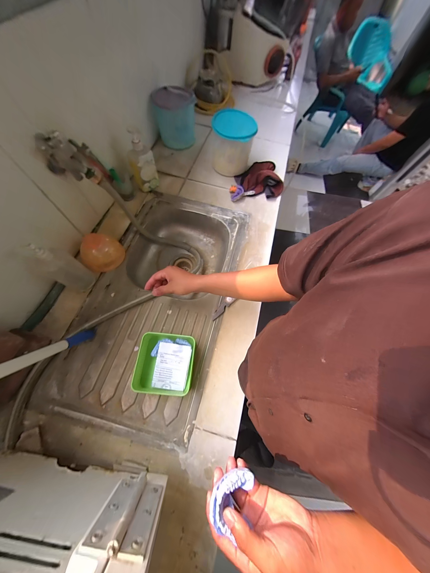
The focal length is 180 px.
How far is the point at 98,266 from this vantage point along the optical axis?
548mm

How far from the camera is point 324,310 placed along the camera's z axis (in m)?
0.238

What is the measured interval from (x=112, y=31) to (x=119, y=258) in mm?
761

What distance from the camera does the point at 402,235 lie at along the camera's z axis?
6.80 inches

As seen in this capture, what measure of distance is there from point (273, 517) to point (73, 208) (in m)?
0.765

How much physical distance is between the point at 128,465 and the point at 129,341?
26.0 centimetres

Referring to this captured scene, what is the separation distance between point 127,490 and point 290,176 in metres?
2.401

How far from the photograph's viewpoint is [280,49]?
964 millimetres

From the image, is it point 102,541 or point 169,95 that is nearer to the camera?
point 102,541

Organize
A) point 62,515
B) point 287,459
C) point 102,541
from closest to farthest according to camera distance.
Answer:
point 102,541, point 62,515, point 287,459

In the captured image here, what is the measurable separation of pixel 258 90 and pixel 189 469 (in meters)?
1.679

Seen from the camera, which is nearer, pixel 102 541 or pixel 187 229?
pixel 102 541

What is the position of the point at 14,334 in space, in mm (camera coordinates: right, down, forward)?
(-478, 116, 434)

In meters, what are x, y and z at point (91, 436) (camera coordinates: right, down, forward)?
(-0.277, 0.336, 0.407)

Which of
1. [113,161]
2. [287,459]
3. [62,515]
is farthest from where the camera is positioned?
[113,161]

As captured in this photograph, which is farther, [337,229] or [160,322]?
[160,322]

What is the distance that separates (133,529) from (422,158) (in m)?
2.688

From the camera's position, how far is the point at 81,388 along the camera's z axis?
0.449 meters

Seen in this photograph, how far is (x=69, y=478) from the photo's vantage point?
319mm

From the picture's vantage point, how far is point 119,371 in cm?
46.9

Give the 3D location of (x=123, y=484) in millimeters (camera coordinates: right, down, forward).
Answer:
(-135, 291, 266)

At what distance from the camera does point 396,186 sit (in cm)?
178.2

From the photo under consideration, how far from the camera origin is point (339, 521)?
0.776ft
